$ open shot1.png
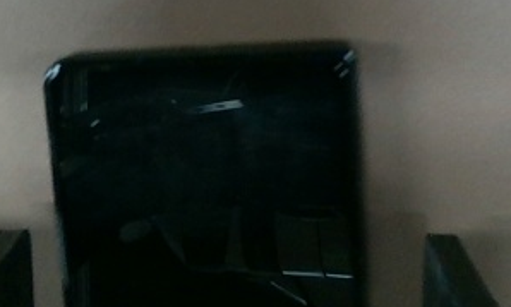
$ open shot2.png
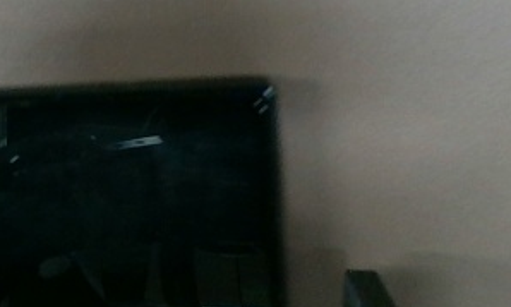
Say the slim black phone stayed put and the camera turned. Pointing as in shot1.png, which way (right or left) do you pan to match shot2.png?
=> right
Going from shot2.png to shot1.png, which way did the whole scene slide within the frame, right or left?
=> right
